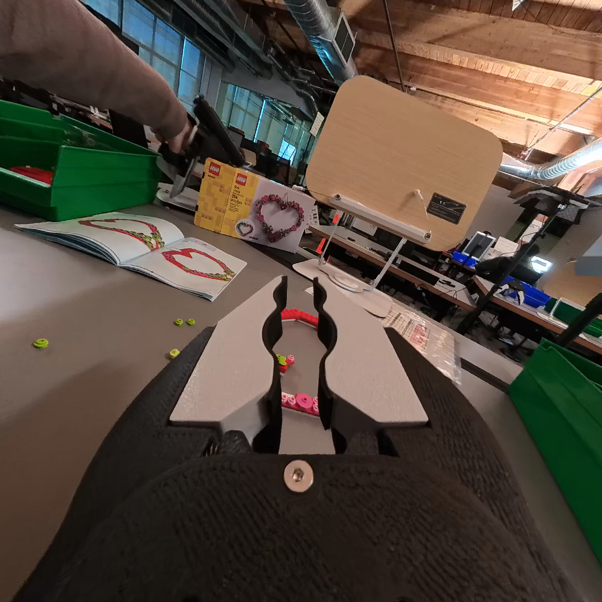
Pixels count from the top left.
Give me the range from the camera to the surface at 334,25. Along the camera's viewing axis, the surface at 334,25 is 333.1cm out.
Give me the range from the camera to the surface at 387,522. Along the camera's viewing axis, the surface at 387,522 is 4.4cm out.
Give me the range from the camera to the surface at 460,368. Along the camera's viewing axis, the surface at 460,368 is 42.9cm out.
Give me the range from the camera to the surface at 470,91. Along the camera's viewing axis, the surface at 470,91 is 433.2cm out.
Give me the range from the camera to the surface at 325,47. Along the camera's viewing axis, the surface at 325,47 is 363.0cm out.
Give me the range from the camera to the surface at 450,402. Along the camera's viewing axis, the surface at 450,402 is 6.8cm out.
